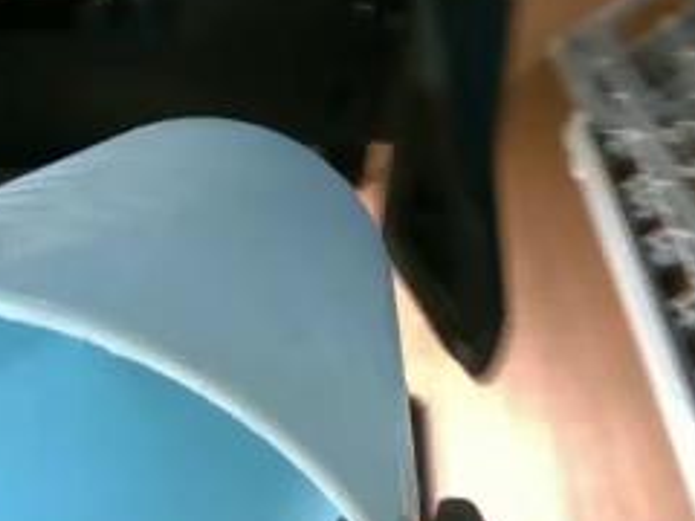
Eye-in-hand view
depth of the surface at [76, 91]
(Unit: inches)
7.5
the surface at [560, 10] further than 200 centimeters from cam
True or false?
false
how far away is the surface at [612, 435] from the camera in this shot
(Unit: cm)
57.9
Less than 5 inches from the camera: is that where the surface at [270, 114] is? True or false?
false
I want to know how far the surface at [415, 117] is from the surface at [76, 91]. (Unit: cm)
6.8
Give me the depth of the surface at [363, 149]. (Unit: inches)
8.0
